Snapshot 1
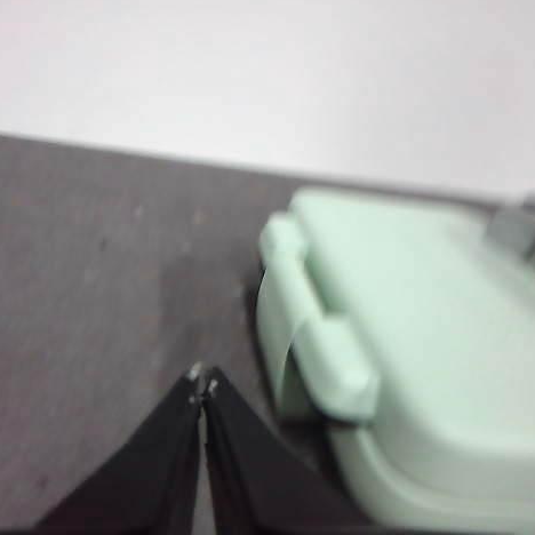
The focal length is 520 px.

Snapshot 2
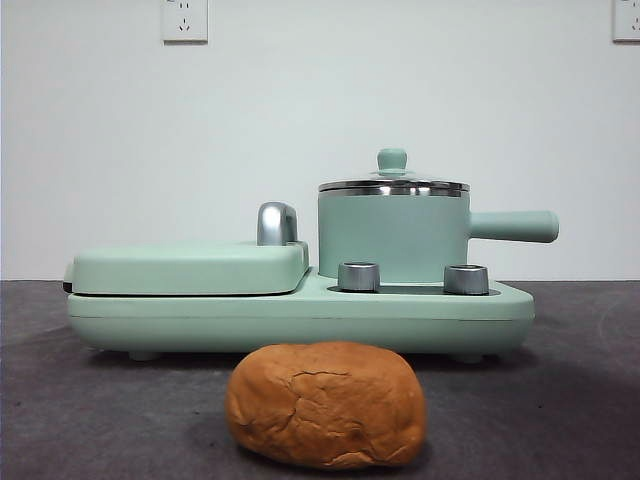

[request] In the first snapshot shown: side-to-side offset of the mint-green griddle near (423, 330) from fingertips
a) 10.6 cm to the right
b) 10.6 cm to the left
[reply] a)
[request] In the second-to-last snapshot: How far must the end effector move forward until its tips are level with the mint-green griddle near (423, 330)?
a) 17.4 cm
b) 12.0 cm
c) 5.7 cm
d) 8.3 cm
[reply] b)
